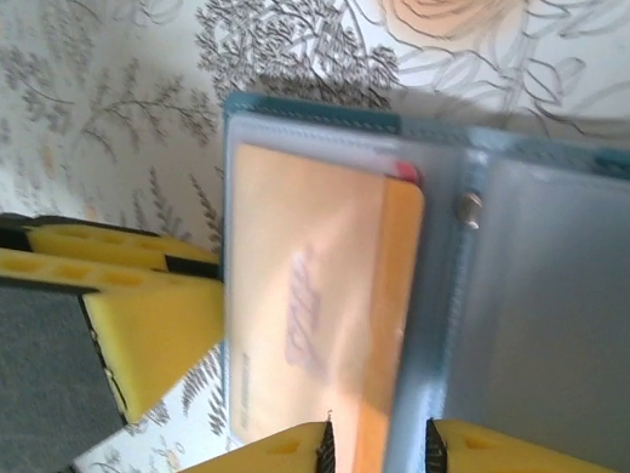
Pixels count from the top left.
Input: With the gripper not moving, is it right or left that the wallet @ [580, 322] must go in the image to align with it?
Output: left
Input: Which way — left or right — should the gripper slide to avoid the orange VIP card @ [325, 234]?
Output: right
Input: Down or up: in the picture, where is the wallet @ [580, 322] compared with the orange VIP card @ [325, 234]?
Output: down
